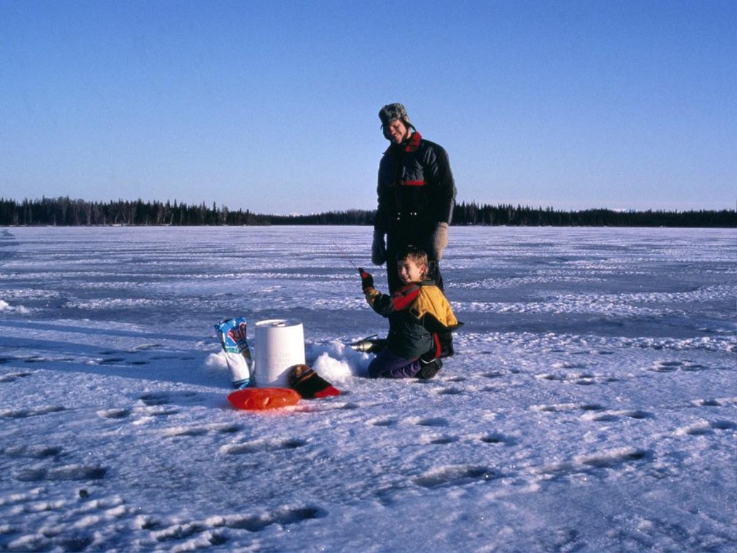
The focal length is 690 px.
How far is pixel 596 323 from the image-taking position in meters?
6.54

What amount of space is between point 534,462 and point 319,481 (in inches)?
33.5

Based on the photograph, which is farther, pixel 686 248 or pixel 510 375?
pixel 686 248

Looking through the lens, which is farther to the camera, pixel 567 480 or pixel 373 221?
pixel 373 221

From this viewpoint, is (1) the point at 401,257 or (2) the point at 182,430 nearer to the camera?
(2) the point at 182,430

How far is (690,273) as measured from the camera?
12602mm

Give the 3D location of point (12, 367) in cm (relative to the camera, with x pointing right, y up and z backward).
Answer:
(-238, -61, -461)

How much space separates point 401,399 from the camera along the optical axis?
12.3 ft

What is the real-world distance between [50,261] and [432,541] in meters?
16.5

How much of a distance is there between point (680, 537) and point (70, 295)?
8.67m

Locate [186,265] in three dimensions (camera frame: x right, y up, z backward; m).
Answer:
(-4.06, 0.25, -15.32)

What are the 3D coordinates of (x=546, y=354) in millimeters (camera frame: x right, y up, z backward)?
(1284, -565, -4965)

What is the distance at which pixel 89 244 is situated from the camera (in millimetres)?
26625

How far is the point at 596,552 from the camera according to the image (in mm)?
1958

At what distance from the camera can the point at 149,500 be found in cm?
236

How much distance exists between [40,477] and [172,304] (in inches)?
223

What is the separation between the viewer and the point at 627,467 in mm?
2648

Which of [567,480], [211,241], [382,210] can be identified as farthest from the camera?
[211,241]

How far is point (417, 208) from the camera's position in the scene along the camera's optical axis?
489 cm

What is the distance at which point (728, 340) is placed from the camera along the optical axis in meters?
5.58

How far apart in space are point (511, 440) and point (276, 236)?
37830 millimetres

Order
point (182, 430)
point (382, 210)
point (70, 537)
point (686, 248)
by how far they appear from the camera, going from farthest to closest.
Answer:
1. point (686, 248)
2. point (382, 210)
3. point (182, 430)
4. point (70, 537)

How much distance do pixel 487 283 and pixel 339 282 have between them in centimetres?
232
